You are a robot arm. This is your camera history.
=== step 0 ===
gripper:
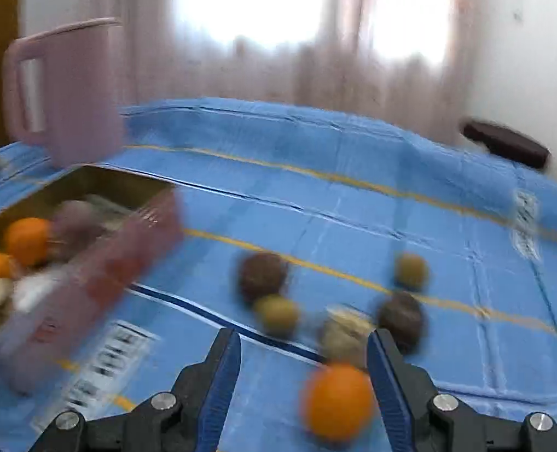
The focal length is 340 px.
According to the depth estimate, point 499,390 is 16 cm from the camera.
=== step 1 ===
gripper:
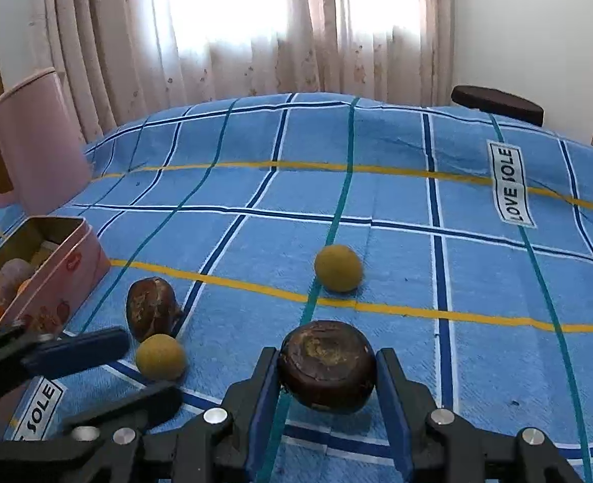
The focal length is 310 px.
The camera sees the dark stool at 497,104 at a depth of 140 cm.
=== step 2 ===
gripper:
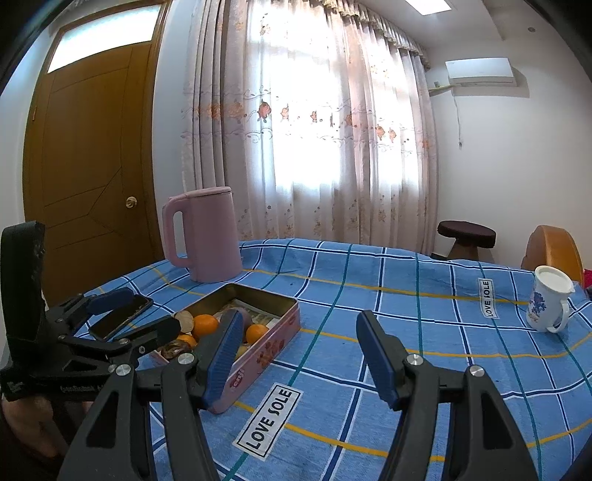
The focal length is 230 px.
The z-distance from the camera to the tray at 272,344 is 27 cm.
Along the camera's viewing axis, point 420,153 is 182 cm out.
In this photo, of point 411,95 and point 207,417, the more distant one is point 411,95.
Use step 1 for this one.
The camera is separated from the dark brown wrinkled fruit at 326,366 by 10 cm.
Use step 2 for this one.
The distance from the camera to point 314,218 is 139 cm.
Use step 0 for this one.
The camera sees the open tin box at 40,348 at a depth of 15 cm.
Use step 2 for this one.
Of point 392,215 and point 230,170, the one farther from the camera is point 392,215.
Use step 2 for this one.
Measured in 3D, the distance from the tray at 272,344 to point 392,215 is 178 cm.
